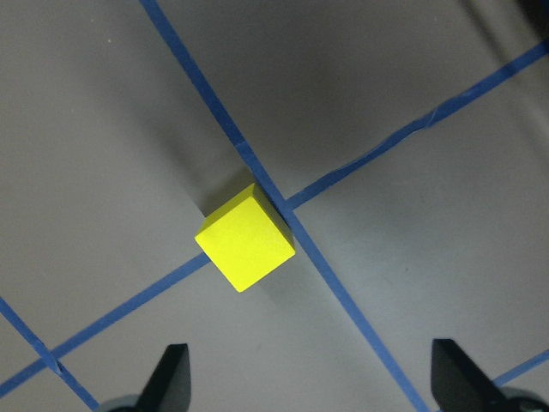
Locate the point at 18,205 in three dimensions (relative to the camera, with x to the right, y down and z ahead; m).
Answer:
(-0.199, 0.000, 0.303)

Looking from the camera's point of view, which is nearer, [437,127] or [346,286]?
[437,127]

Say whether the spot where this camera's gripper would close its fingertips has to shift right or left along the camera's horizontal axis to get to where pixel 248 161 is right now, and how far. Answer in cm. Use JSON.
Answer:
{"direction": "left", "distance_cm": 3.4}

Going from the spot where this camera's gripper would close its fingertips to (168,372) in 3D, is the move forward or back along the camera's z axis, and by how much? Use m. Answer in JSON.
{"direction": "back", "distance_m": 0.037}

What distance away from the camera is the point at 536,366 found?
1.131ft

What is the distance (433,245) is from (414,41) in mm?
155

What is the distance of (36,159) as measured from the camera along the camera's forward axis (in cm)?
29.5

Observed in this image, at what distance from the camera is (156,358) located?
13.27 inches

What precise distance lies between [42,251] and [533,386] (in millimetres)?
433

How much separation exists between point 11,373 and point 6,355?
18 millimetres

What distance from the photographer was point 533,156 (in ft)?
0.989

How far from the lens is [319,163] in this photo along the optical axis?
301 millimetres

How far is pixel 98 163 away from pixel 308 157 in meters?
0.158

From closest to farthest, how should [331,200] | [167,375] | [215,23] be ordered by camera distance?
[167,375], [215,23], [331,200]

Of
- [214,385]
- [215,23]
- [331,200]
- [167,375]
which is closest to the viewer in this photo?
[167,375]

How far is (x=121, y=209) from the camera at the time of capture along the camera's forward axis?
305 millimetres

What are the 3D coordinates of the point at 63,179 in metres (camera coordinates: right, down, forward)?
(-0.162, -0.019, 0.299)

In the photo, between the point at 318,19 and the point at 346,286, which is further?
the point at 346,286

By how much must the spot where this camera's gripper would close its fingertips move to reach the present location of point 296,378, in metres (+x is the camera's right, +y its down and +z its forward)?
(0.004, 0.092, 0.184)

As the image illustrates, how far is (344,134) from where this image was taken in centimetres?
29.7

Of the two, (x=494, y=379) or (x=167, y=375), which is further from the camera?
(x=494, y=379)

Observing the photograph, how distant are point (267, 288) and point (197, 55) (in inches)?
7.32

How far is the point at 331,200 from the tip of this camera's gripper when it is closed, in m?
0.163

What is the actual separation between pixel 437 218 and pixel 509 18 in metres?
0.151

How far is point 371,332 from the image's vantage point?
33.5 cm

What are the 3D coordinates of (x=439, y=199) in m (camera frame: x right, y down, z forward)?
(0.126, -0.004, 0.309)

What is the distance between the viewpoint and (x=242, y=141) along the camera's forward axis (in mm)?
296
